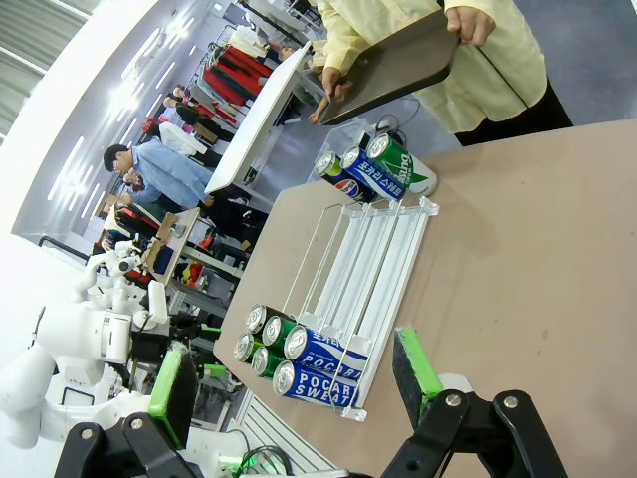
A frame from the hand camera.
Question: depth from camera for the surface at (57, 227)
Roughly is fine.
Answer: It's roughly 3.6 m from the lens.

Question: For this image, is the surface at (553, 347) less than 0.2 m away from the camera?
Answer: no

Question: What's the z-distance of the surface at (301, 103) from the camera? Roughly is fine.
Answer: Its depth is about 4.4 m.

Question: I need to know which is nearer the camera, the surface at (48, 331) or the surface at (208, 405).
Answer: The closer one is the surface at (48, 331).

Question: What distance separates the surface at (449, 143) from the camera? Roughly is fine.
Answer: Roughly 2.0 m.

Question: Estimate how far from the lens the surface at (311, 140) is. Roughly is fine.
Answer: 3.6 m, roughly.

